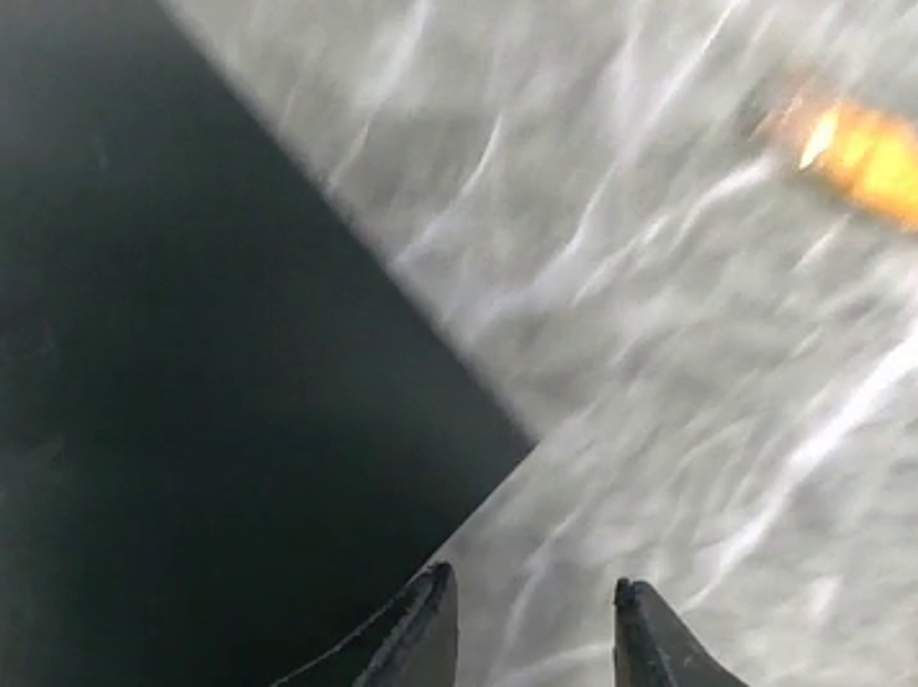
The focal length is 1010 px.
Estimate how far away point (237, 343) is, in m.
0.135
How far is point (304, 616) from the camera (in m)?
0.148
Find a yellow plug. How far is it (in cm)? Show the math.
Pixel: (852, 147)
Opposite edges: (845, 197), (885, 116)
Span in pixels = sqrt((885 - 845)^2 + (197 - 116)^2) = 90 px
True span ≈ 1.7 cm
Distance = focal length * true span / span in pixels = 1010 * 1.7 / 90 = 19.1 cm
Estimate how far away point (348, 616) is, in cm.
15.1
